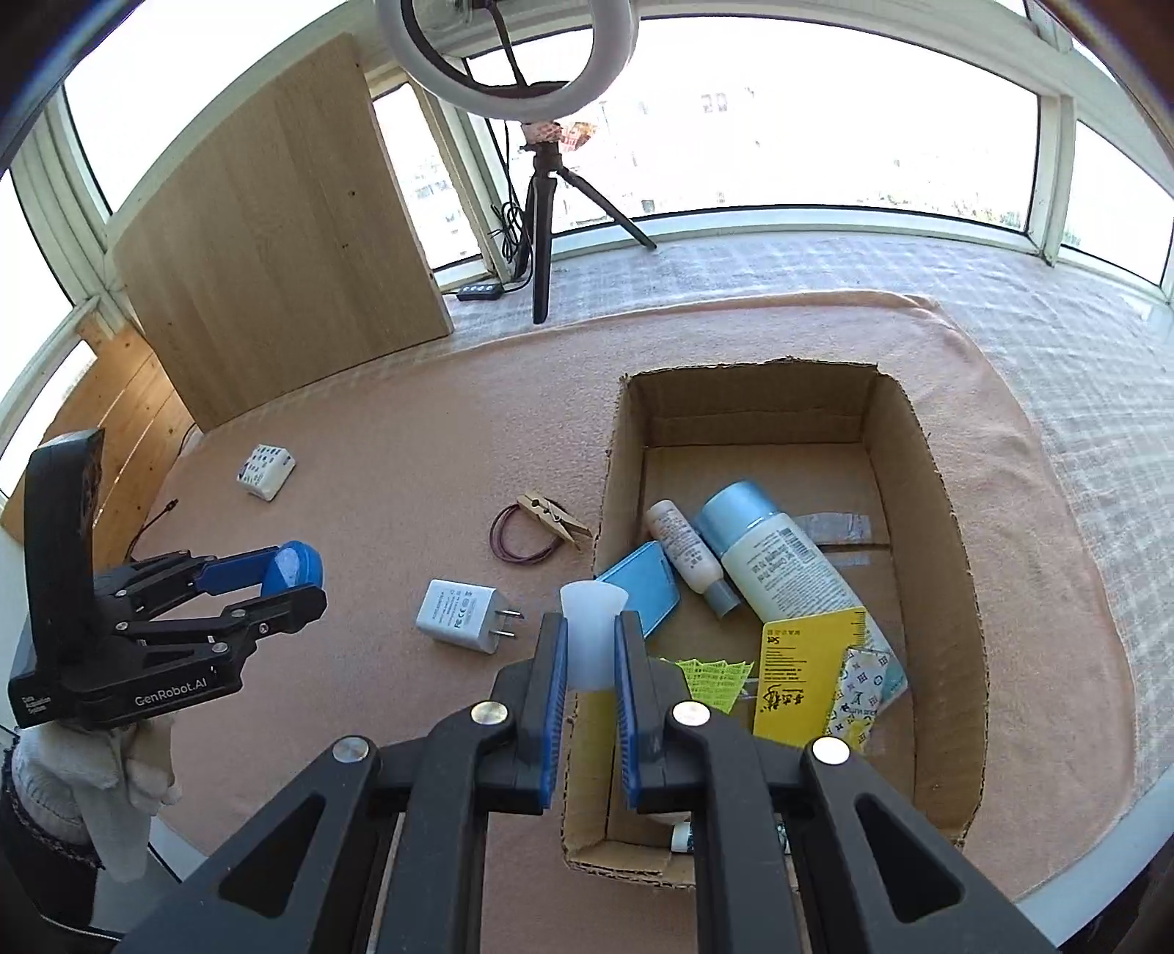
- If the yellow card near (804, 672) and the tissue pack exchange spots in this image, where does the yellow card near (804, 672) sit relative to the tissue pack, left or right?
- Left.
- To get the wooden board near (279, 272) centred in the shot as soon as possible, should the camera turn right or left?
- Left.
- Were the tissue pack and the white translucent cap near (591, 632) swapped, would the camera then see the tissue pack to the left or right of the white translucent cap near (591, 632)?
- Right.
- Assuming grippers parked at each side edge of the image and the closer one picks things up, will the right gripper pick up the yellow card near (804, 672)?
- Yes.
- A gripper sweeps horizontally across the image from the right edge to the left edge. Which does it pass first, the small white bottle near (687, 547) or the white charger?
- The small white bottle.
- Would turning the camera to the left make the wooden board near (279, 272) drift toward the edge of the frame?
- No.
